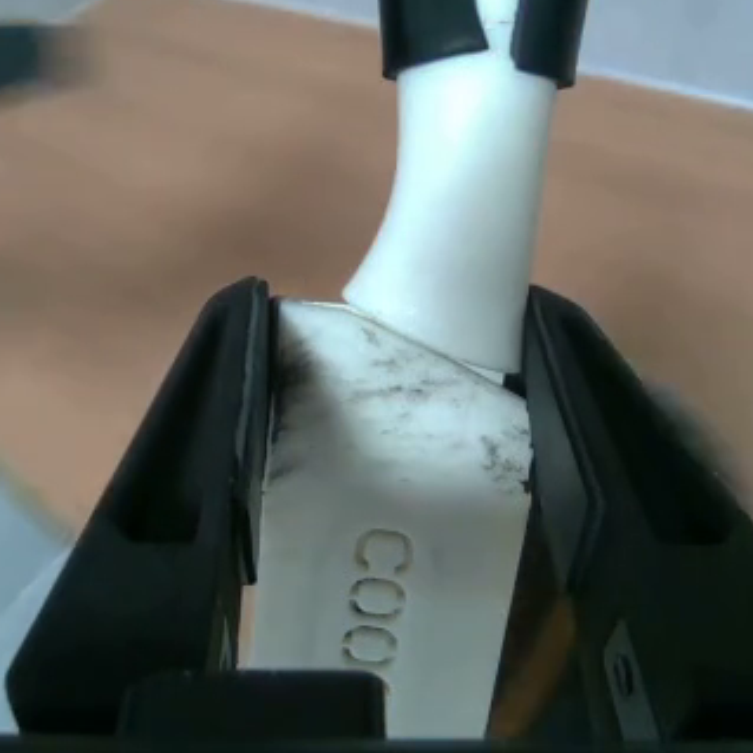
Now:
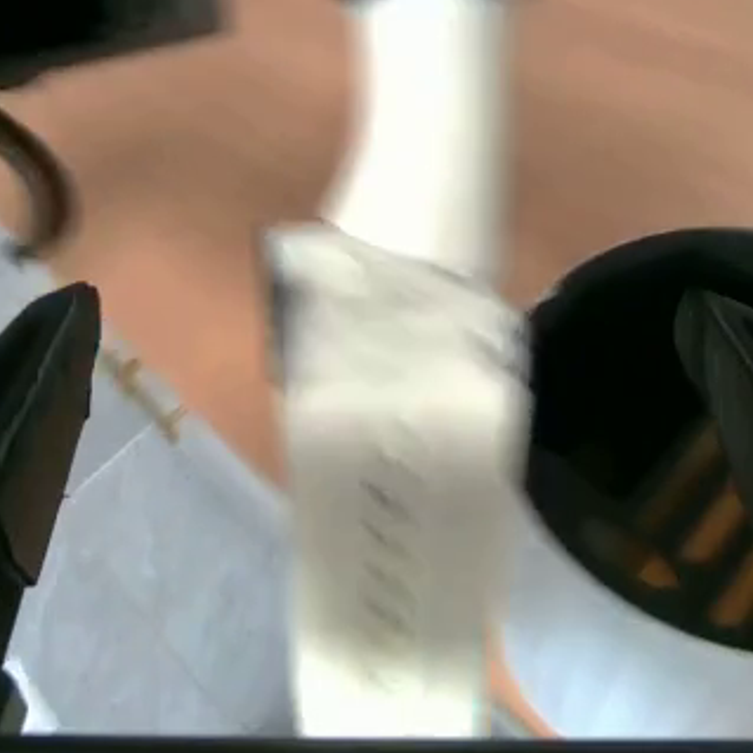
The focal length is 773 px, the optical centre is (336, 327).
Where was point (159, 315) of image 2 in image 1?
[62, 435]
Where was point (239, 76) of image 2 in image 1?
[139, 189]
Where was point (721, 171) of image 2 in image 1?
[585, 256]
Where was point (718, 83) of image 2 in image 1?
[580, 172]
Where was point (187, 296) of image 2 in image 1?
[90, 413]
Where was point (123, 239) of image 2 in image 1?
[28, 359]
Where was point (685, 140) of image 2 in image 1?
[552, 228]
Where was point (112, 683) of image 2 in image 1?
out of view
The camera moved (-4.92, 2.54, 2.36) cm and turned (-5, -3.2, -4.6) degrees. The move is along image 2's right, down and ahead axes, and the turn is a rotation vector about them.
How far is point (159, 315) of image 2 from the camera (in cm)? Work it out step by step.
Match in image 1: (62, 435)
Lens distortion: small
Corrected for the turn = (62, 435) rotated by (5, 3.2, 4.6) degrees = (107, 346)
Parallax in x = 107 - 159 = -52 px
Pixels from centre = 107 - 336 = -229 px
Depth = (focal length * move right - pixels from centre * move ahead) / parallax = (773 * (-4.92) - (-229) * 2.36) / (-52) = (-3803.16 - (-540.44)) / (-52) = -3262.72 / (-52) = 62.7 cm
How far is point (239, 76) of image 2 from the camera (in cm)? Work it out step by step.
Match in image 1: (139, 189)
Lens distortion: small
Corrected for the turn = (139, 189) rotated by (5, 3.2, 4.6) degrees = (195, 106)
Parallax in x = 195 - 239 = -44 px
Pixels from centre = 195 - 336 = -141 px
Depth = (focal length * move right - pixels from centre * move ahead) / parallax = (773 * (-4.92) - (-141) * 2.36) / (-44) = (-3803.16 - (-332.76)) / (-44) = -3470.4 / (-44) = 78.9 cm
